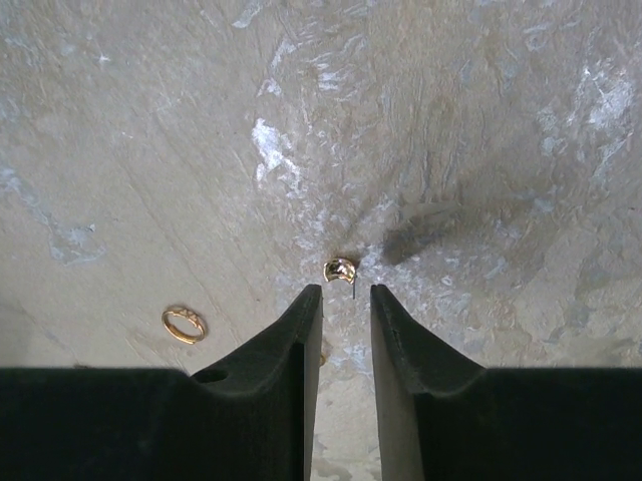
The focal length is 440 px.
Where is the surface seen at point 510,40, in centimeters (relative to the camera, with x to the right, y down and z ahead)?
(4.7, -5.0, 10.6)

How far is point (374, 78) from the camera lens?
0.395ft

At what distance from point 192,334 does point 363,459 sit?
0.12 m

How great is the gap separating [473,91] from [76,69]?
0.409ft

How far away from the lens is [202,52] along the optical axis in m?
0.13

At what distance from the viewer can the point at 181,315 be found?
20.2 cm

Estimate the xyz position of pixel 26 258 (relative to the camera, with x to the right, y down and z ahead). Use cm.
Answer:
(-13.7, 0.8, 21.1)

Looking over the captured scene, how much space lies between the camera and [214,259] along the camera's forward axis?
0.18 meters

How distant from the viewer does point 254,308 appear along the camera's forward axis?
18.8 centimetres

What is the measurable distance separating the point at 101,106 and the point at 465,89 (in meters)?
0.12

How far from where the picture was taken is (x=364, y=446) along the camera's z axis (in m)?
0.23

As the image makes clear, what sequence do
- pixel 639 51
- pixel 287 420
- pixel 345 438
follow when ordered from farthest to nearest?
pixel 345 438 → pixel 639 51 → pixel 287 420

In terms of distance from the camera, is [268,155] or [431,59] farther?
[268,155]

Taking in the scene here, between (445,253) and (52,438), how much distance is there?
0.13 metres

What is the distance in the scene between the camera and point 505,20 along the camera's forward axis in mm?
104

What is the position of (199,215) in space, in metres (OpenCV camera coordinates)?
(-0.045, -0.009, 0.167)

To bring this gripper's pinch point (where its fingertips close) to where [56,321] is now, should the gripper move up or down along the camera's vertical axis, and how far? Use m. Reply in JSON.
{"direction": "down", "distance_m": 0.025}

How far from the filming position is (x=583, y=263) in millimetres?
133

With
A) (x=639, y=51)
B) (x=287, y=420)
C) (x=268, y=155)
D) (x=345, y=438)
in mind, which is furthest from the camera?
(x=345, y=438)

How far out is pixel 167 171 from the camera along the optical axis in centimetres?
15.9

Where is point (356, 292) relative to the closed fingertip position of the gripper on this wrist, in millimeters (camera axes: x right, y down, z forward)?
(5, 2, 18)

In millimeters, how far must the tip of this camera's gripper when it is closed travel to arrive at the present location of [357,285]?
16

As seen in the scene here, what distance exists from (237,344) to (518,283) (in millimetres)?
127

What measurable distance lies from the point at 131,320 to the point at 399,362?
17.4 centimetres

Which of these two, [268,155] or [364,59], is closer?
[364,59]

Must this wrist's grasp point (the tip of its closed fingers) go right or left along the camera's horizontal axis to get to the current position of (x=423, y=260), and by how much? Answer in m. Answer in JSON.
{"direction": "right", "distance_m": 0.027}

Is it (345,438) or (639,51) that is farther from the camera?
(345,438)
